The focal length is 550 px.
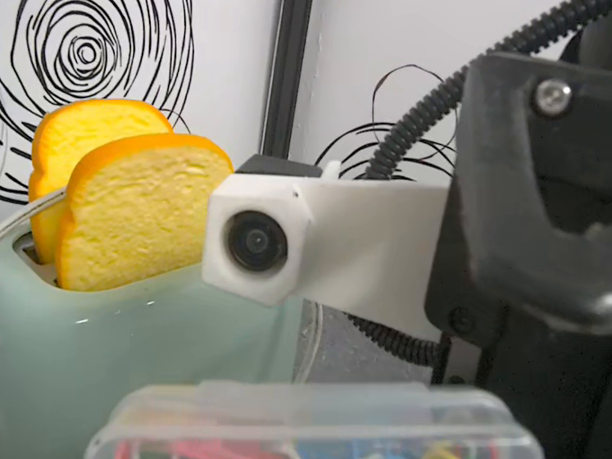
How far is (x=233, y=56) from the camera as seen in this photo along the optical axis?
2.363 feet

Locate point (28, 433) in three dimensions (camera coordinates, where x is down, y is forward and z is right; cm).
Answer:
(10.4, 31.1, -15.3)

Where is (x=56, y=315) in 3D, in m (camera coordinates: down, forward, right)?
(0.041, 0.292, -0.131)

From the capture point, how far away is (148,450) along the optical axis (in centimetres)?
8.2

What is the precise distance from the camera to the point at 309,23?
767mm

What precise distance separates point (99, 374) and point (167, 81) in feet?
1.364

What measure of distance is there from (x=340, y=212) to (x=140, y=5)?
503mm

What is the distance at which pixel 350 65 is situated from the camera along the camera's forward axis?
2.448ft

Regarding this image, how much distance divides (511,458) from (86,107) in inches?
12.97

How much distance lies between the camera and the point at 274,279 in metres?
0.174

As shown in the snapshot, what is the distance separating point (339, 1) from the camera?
73.3 cm

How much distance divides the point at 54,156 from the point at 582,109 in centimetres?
30.7

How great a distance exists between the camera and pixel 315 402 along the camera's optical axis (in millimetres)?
95

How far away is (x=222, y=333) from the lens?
36.2 centimetres

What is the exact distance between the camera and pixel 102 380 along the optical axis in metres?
0.309

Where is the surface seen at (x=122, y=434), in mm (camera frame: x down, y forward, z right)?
(28, 83, -27)

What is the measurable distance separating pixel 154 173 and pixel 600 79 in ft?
0.779
